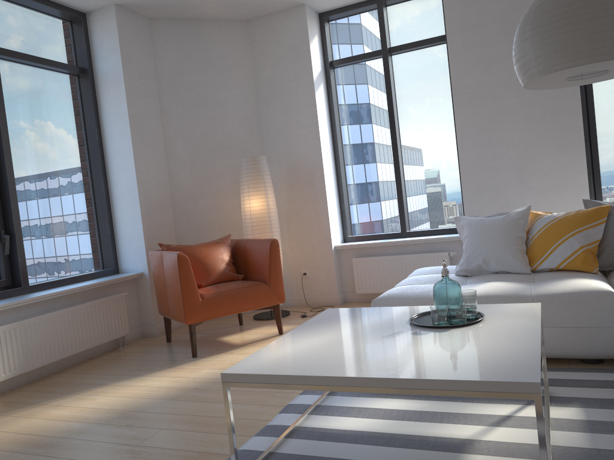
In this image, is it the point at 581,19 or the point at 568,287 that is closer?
the point at 581,19

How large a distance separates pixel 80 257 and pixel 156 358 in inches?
51.3

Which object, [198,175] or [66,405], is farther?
[198,175]

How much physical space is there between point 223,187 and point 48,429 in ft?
9.87

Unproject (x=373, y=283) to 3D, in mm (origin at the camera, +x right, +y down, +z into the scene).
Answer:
(655, 525, 5206)

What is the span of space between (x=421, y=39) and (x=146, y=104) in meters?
2.73

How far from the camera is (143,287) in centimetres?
485

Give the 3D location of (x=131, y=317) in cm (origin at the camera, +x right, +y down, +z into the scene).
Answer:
(-158, 78, 477)

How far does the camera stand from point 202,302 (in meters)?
3.96

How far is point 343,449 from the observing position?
219 centimetres

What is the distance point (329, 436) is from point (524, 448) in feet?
2.60

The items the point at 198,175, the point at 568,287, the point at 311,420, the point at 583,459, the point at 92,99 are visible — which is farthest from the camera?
the point at 198,175

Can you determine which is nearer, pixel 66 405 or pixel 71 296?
pixel 66 405

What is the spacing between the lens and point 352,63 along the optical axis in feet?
18.1

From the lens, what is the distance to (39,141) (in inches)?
175

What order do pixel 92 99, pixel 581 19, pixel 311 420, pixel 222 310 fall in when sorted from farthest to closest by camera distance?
pixel 92 99, pixel 222 310, pixel 311 420, pixel 581 19

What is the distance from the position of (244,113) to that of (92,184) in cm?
165

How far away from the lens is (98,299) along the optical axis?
4.38 m

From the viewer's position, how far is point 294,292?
18.1 ft

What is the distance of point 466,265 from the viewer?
363cm

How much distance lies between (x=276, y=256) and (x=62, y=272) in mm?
1851

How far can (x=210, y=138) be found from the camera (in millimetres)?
5331

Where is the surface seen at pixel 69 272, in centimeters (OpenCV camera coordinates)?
(-205, 36, 459)
